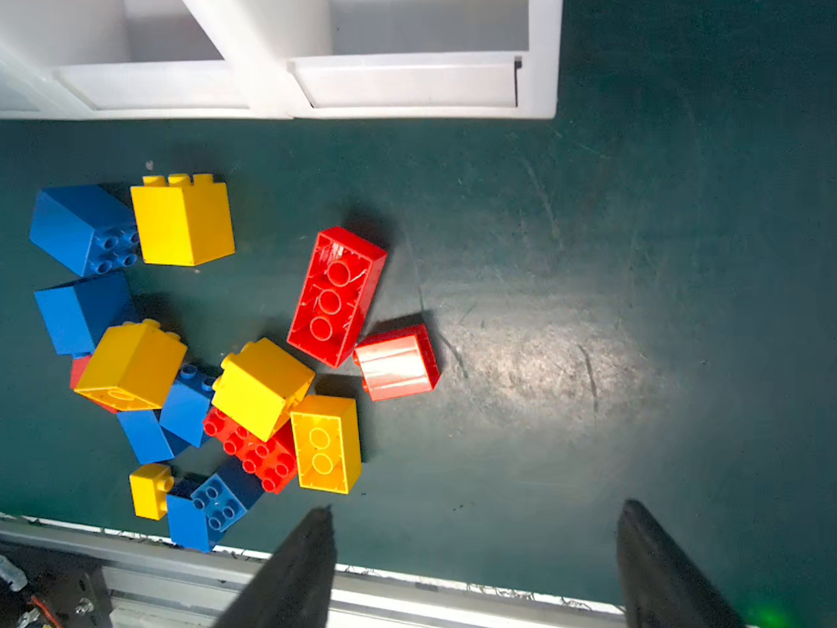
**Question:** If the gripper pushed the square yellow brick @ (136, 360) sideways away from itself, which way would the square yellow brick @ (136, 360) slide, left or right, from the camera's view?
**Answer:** left

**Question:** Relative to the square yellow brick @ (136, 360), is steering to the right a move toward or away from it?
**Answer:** away from

